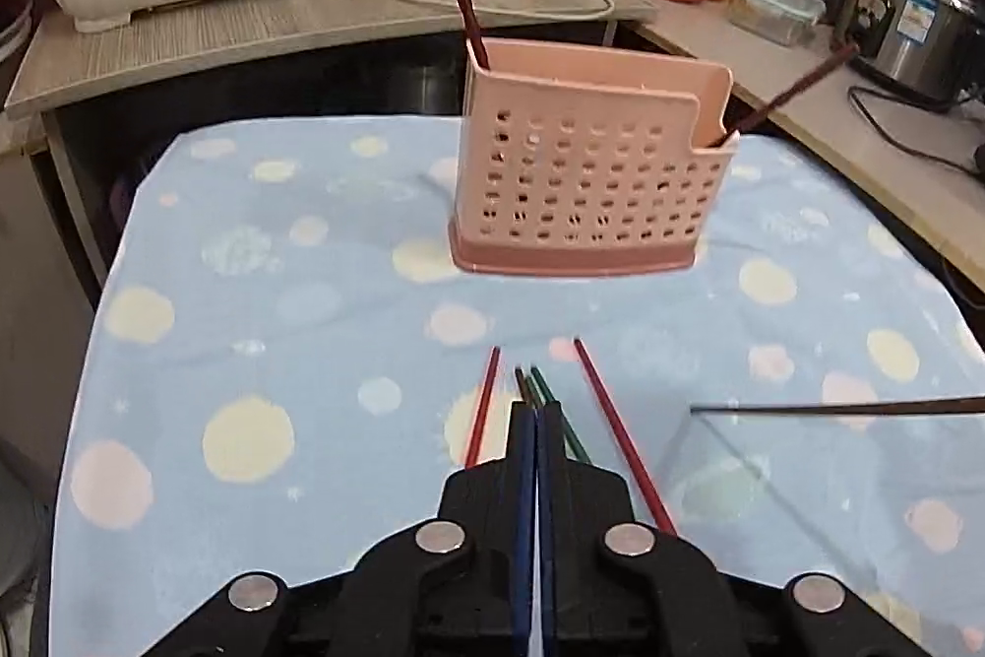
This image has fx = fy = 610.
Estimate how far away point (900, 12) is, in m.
0.722
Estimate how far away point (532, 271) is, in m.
0.421
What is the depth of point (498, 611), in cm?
6.7
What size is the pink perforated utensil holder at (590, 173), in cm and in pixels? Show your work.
Physical span: about 15.9 cm
Edges: (582, 276), (608, 48)
Apparent span = sqrt((608 - 582)^2 + (276 - 48)^2) = 229 px
